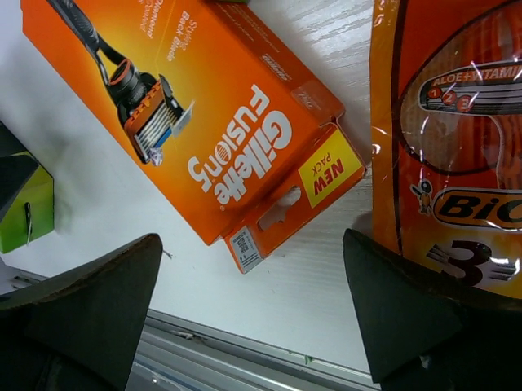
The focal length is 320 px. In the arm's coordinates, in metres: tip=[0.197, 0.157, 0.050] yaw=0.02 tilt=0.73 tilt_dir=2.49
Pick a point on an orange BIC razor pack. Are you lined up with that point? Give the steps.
Orange BIC razor pack: pixel (457, 122)
Going straight down, the gripper lands at: (269, 225)
Gap right in the picture ≈ 0.070 m
Gap up in the picture ≈ 0.058 m
Picture right, in the arm's axes = (cos(yaw), sin(yaw)) = (cos(0.02), sin(0.02)) = (1.000, 0.020)
Picture up, in the arm's axes = (-sin(yaw), cos(yaw)) = (-0.020, 1.000)
Move = gap right × picture right + gap up × picture up = 0.070 × (1.000, 0.020) + 0.058 × (-0.020, 1.000) = (0.069, 0.059) m
New position = tip + move = (0.197, 0.157) + (0.069, 0.059) = (0.266, 0.216) m
Length of the move = √(0.069² + 0.059²) = 0.091 m
Lined up (within 0.02 m)? 0.091 ≥ 0.02, so no
